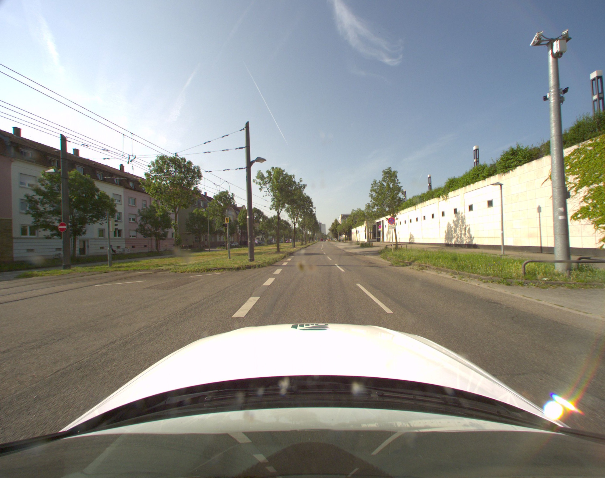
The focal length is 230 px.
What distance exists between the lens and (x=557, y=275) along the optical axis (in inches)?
269

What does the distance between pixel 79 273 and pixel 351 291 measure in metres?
14.8

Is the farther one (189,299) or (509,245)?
(509,245)

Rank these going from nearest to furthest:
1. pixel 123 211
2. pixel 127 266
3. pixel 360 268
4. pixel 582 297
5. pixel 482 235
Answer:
pixel 582 297, pixel 360 268, pixel 127 266, pixel 482 235, pixel 123 211

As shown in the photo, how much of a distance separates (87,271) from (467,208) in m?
29.4

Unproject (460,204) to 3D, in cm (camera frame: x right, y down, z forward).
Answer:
(1516, -324, 2230)

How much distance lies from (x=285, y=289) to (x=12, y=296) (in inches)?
324

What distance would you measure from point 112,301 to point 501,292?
34.9 feet

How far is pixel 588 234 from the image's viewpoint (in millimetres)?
11574

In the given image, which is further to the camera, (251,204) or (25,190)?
(25,190)

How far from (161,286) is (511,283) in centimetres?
1142

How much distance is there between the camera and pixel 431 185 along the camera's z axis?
31266mm

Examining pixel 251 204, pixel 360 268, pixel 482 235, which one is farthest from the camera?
pixel 482 235

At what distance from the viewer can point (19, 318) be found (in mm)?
4704

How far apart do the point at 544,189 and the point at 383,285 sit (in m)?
14.1

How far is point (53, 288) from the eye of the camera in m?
7.96

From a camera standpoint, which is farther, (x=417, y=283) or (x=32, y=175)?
(x=32, y=175)

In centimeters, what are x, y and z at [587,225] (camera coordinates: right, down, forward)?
(1437, -62, 1157)

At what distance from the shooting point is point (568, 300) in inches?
208

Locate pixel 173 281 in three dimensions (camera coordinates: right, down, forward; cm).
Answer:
(-522, 168, 886)

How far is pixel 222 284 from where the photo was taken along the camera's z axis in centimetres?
823

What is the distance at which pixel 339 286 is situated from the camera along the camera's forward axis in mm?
7394

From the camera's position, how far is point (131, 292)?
22.8 feet
